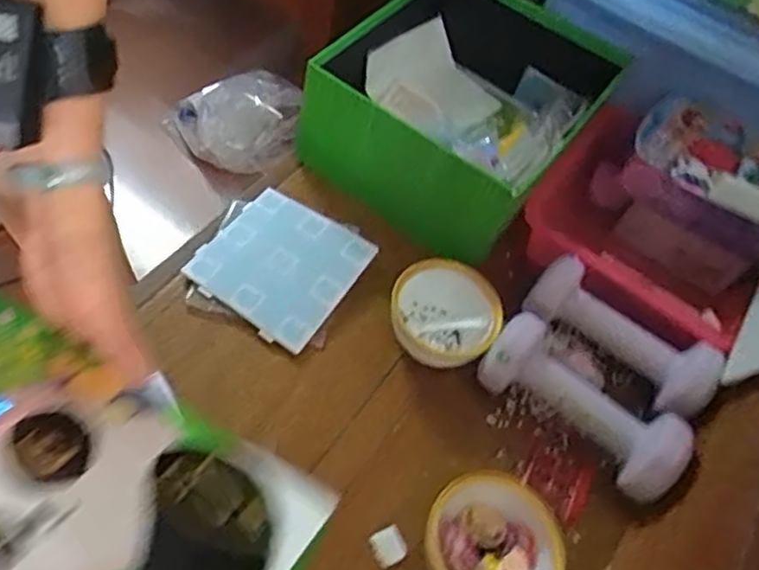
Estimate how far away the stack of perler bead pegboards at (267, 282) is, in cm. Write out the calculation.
Opposite edges: (219, 229), (335, 311)
Real size ≈ 14.1 cm
Apparent size = √((335 − 219)² + (311 − 229)²) = 142 px
Focal length ≈ 690 px
Distance from the camera = focal length × real size ÷ apparent size = 690 × 14.1 ÷ 142 = 68.5 cm
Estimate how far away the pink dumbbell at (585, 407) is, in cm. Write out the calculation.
Opposite edges: (493, 344), (682, 477)
Real size ≈ 19.9 cm
Apparent size = √((682 − 493)² + (477 − 344)²) = 231 px
Distance from the camera = focal length × real size ÷ apparent size = 690 × 19.9 ÷ 231 = 59.4 cm
